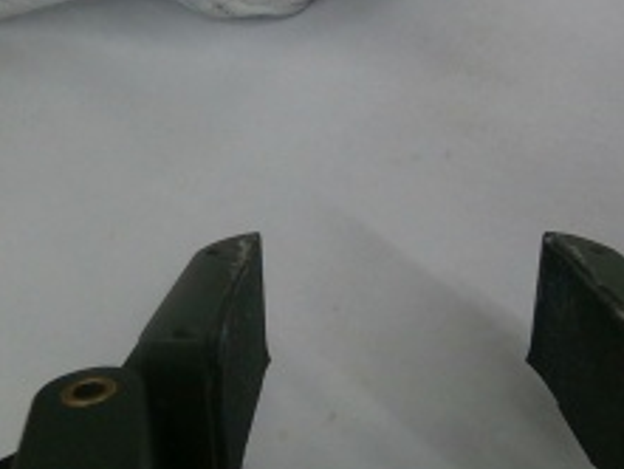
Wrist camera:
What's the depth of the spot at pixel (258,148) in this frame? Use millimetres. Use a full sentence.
From the viewpoint of this photo, the spot at pixel (258,148) is 156 millimetres away.
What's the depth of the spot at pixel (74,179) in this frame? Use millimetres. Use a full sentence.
From the viewpoint of this photo, the spot at pixel (74,179) is 165 millimetres away.
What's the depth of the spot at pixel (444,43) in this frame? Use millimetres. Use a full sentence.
From the viewpoint of this photo, the spot at pixel (444,43) is 157 millimetres away.
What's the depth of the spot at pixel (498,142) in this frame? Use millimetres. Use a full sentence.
From the viewpoint of this photo, the spot at pixel (498,142) is 140 millimetres away.
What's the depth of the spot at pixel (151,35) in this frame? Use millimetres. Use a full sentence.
From the viewpoint of this photo, the spot at pixel (151,35) is 183 millimetres away.
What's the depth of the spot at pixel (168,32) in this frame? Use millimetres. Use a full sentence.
From the viewpoint of this photo, the spot at pixel (168,32) is 182 millimetres away.
